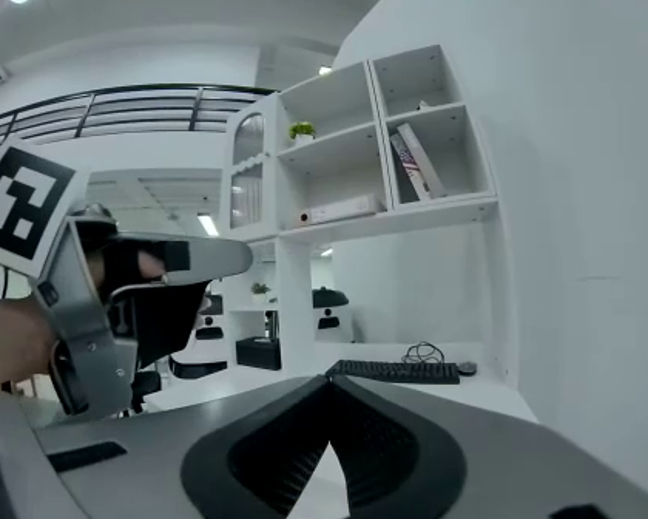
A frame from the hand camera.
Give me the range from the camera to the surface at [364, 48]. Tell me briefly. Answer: The surface at [364, 48] sits 1.274 m from the camera.
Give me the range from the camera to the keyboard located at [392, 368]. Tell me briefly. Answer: The keyboard located at [392, 368] sits 0.686 m from the camera.
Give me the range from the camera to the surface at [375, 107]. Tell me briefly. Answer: The surface at [375, 107] sits 0.624 m from the camera.
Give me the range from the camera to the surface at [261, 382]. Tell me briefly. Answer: The surface at [261, 382] sits 0.679 m from the camera.
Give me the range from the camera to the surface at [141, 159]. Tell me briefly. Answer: The surface at [141, 159] sits 1.593 m from the camera.
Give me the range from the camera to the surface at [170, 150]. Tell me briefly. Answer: The surface at [170, 150] sits 1.666 m from the camera.
